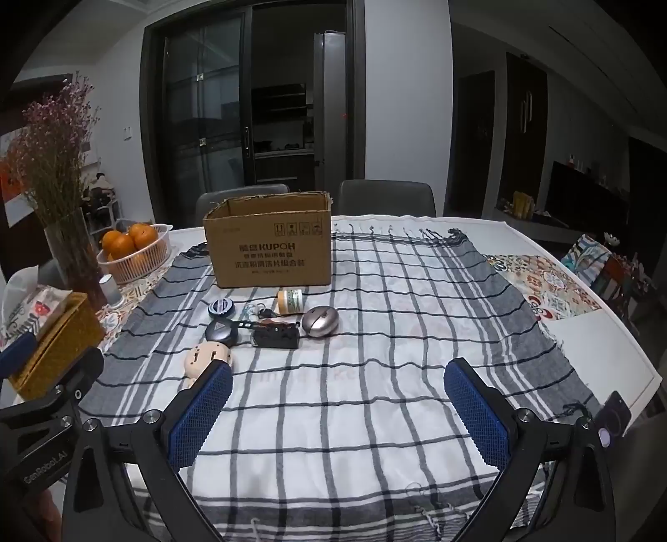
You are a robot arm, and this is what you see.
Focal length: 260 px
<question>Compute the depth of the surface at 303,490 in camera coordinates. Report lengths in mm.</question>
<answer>Around 194 mm.</answer>
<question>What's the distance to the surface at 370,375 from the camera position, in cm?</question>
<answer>Roughly 31.7 cm.</answer>
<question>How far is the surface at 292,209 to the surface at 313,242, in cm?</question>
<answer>15.3 cm or so.</answer>
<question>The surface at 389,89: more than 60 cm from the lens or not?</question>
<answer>Yes.</answer>
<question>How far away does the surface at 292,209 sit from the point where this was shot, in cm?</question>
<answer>Its depth is about 54.1 cm.</answer>
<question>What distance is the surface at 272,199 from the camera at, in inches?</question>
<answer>The surface at 272,199 sits about 20.8 in away.</answer>
